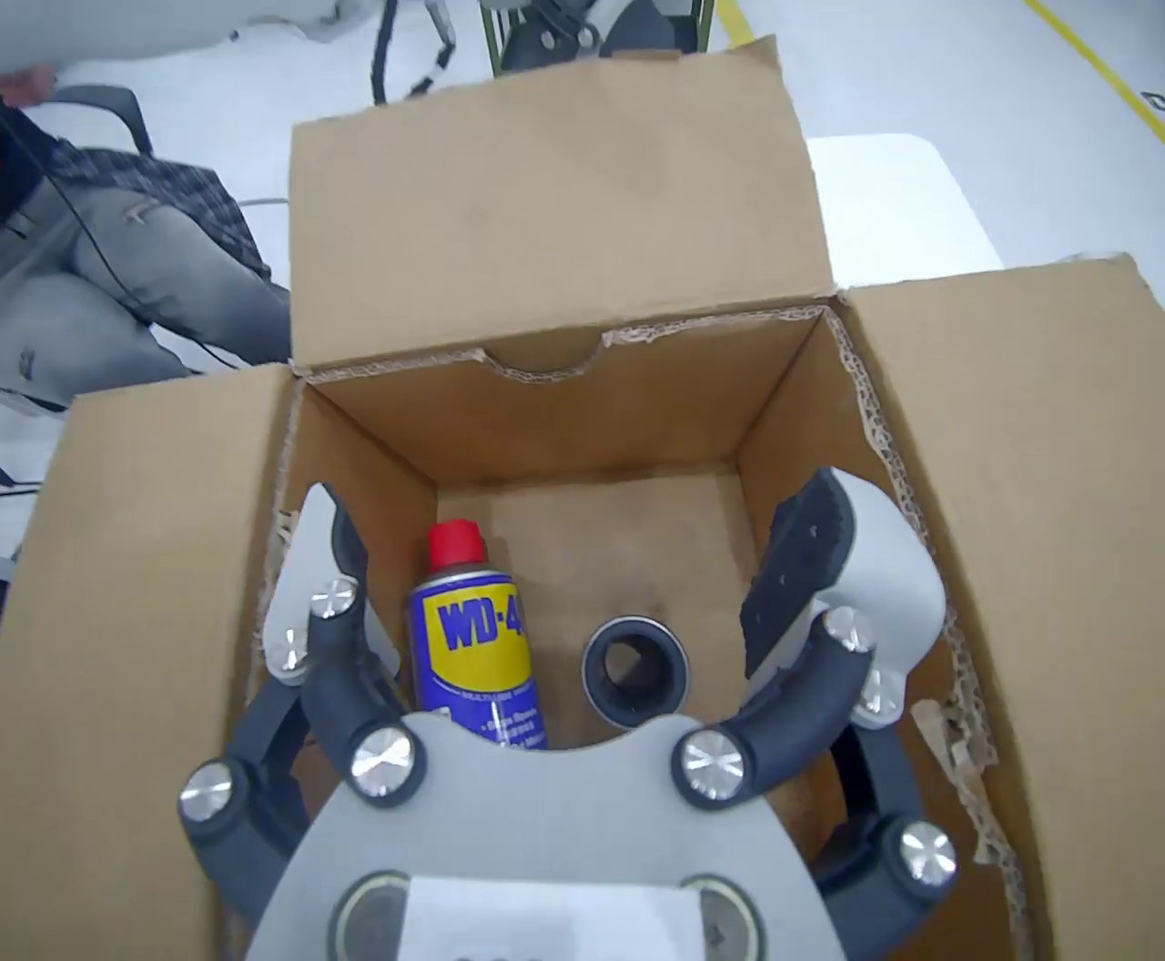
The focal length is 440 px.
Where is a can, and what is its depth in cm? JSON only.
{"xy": [472, 648], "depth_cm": 22.1}
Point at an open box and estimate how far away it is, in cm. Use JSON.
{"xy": [563, 429], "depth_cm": 24.3}
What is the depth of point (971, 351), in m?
0.140
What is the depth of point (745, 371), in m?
0.198
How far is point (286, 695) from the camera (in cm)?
7.9
